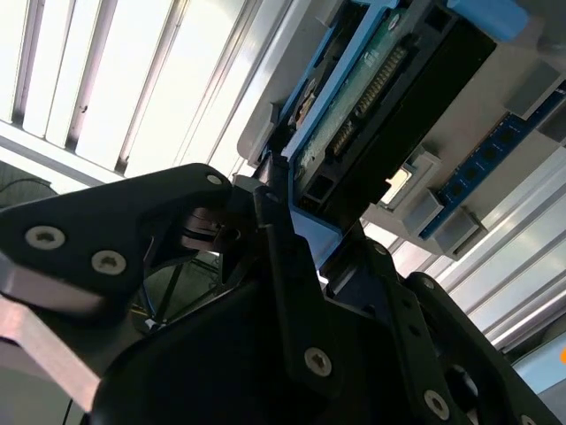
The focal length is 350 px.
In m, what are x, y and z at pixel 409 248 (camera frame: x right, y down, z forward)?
(0.117, 0.034, 0.321)

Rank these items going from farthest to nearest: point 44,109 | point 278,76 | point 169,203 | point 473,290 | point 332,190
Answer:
point 473,290, point 44,109, point 278,76, point 332,190, point 169,203

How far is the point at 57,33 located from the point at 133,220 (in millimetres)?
227

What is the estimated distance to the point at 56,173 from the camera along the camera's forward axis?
0.285 meters

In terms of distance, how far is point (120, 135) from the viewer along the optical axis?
0.270m

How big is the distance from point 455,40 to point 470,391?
0.090 m

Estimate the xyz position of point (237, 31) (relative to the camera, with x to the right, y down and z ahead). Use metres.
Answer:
(-0.029, -0.118, 0.229)

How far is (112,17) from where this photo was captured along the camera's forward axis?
226 millimetres

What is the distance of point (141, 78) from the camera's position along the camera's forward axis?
24.7 centimetres

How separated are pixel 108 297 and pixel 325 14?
0.206 metres

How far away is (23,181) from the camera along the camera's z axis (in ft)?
4.086

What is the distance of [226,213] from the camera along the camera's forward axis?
106 millimetres

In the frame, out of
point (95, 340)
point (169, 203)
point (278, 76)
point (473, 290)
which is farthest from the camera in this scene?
point (473, 290)

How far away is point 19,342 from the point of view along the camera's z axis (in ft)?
0.210

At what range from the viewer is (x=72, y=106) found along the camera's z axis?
0.847 ft

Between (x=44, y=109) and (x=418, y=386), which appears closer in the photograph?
(x=418, y=386)

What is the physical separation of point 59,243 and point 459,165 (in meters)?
0.269

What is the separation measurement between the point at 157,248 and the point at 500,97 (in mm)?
247

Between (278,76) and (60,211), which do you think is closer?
(60,211)

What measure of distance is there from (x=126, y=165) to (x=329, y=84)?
204mm

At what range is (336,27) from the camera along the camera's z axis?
0.193 m

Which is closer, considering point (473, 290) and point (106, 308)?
point (106, 308)

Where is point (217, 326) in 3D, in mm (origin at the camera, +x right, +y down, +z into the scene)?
(-13, 23, 70)
